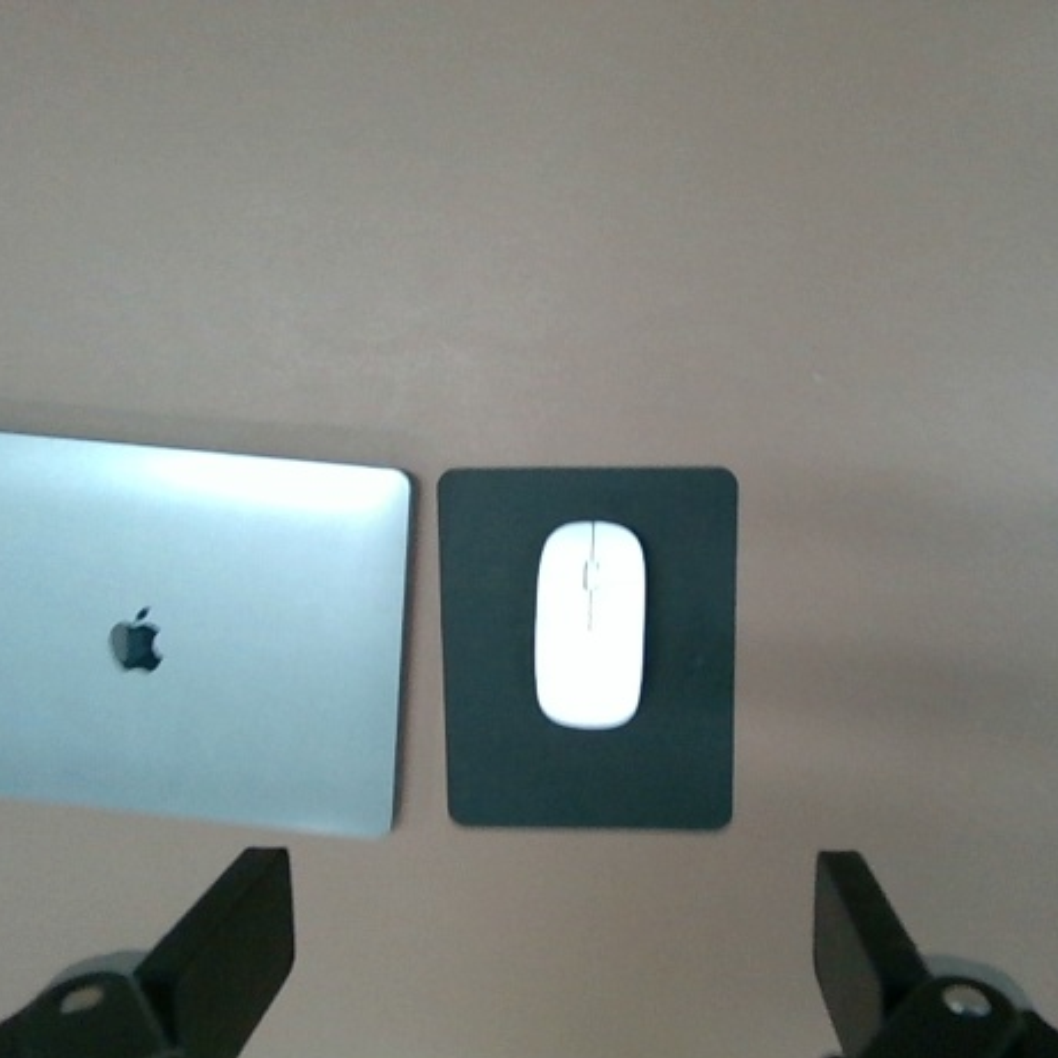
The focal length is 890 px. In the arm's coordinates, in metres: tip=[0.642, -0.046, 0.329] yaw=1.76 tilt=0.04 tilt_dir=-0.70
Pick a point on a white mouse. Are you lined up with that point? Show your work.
White mouse: pixel (593, 568)
Where the gripper would land: (607, 611)
Offset right in the image ≈ -0.008 m
Offset up in the image ≈ 0.024 m
Image right, in the arm's axes = (cos(yaw), sin(yaw)) = (cos(1.76), sin(1.76)) = (-0.188, 0.982)
Image up, in the arm's axes = (-sin(yaw), cos(yaw)) = (-0.982, -0.188)
Move = offset right · image right + offset up · image up = -0.008 · (-0.188, 0.982) + 0.024 · (-0.982, -0.188) = (-0.022, -0.012) m
Goal = tip + move = (0.642, -0.046) + (-0.022, -0.012) = (0.620, -0.058) m
Length of the move = √((-0.022)² + (-0.012)²) = 0.025 m
Lined up (within 0.02 m)? 0.025 ≥ 0.02, so no
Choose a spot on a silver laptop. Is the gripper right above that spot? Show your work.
Silver laptop: pixel (120, 625)
Where the gripper would land: (607, 611)
Offset right in the image ≈ -0.273 m
Offset up in the image ≈ -0.006 m
Image right, in the arm's axes = (cos(yaw), sin(yaw)) = (cos(1.76), sin(1.76)) = (-0.188, 0.982)
Image up, in the arm's axes = (-sin(yaw), cos(yaw)) = (-0.982, -0.188)
Move = offset right · image right + offset up · image up = -0.273 · (-0.188, 0.982) + (-0.006) · (-0.982, -0.188) = (0.057, -0.267) m
Goal = tip + move = (0.642, -0.046) + (0.057, -0.267) = (0.699, -0.313) m
Length of the move = √(0.057² + (-0.267)²) = 0.273 m
Lined up (within 0.02 m)? 0.273 ≥ 0.02, so no
